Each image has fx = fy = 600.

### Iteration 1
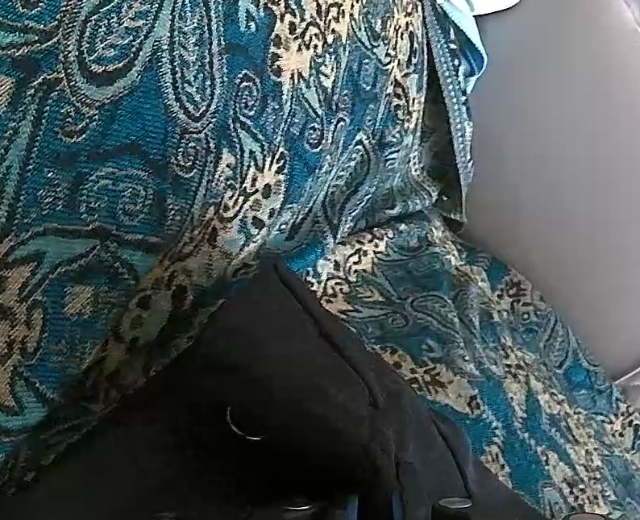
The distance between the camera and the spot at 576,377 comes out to 45.9 centimeters.
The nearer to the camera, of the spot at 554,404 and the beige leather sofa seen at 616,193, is the spot at 554,404.

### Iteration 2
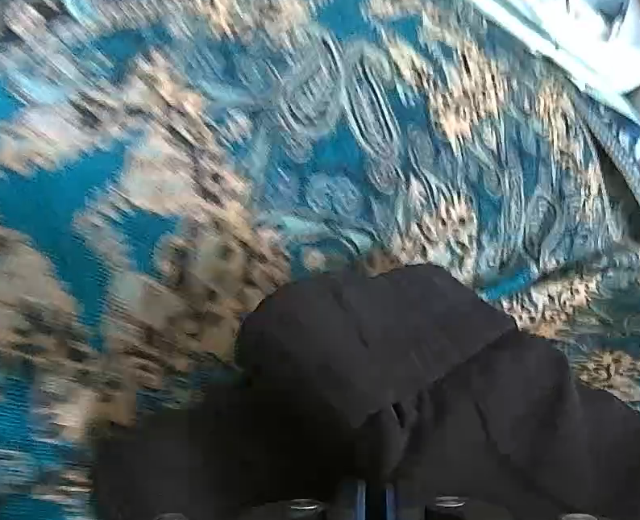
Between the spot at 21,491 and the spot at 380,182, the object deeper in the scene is the spot at 380,182.
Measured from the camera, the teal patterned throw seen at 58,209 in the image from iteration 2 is 17.8 centimeters away.

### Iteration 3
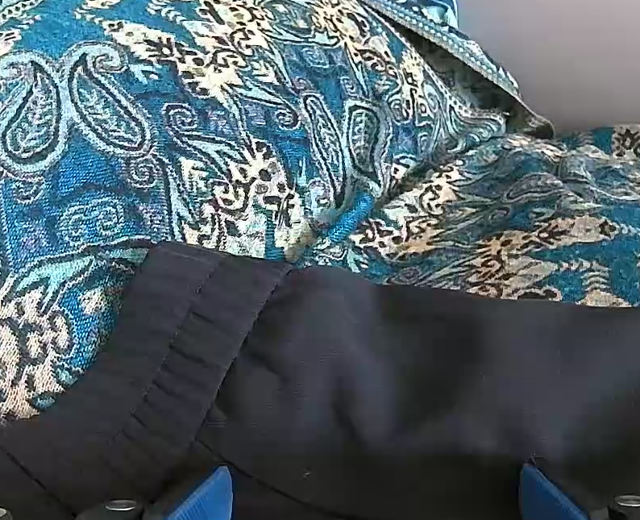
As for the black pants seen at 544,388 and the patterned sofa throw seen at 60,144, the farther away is the patterned sofa throw.
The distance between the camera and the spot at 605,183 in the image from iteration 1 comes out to 45.3 centimeters.
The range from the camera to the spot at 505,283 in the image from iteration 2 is 32.8 centimeters.
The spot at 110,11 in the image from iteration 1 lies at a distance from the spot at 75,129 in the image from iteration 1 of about 3.5 centimeters.
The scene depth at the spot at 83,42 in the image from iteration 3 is 25.6 centimeters.
